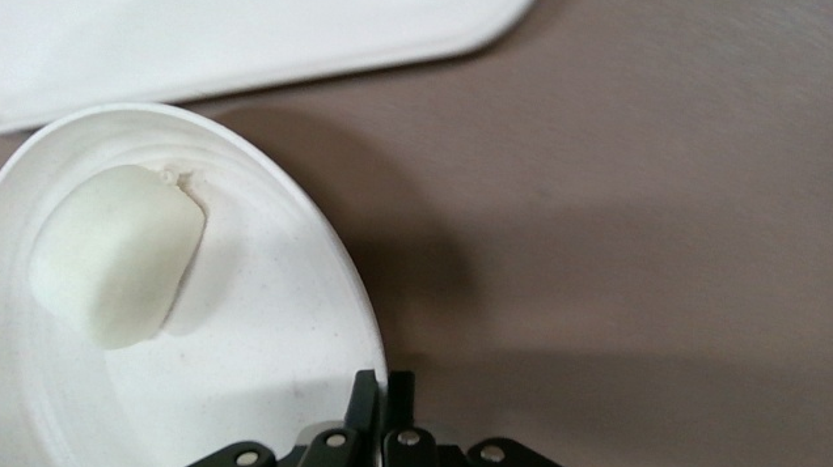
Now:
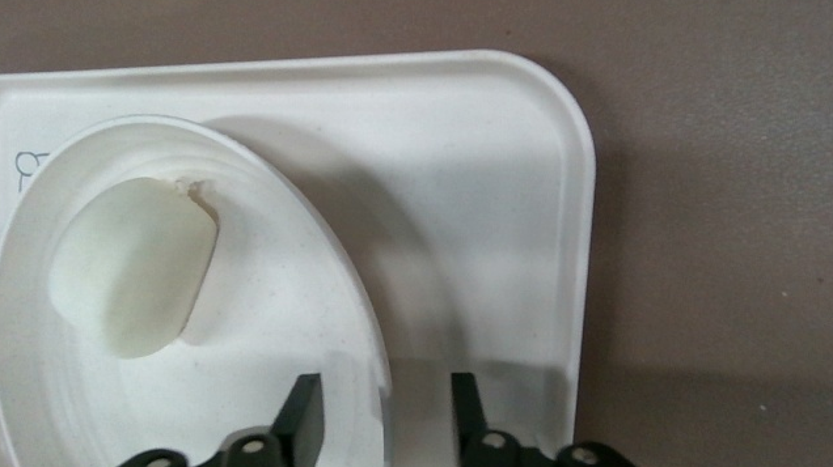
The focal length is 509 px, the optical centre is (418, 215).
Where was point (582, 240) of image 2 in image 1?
out of view
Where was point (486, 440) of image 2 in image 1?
on the gripper
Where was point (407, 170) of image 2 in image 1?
out of view
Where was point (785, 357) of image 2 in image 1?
out of view
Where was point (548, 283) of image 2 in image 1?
out of view
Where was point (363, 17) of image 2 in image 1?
out of view
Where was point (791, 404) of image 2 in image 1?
out of view
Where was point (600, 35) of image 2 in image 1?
out of view
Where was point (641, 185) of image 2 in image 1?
out of view
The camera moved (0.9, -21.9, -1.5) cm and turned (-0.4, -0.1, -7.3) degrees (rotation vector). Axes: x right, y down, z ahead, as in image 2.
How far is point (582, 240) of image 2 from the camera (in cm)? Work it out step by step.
Same point in image 1: out of view, so can't triangulate
Depth: about 15.0 cm
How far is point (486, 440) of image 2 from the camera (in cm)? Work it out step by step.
Same point in image 1: it moves with the camera, so can't triangulate
Depth: about 11.5 cm
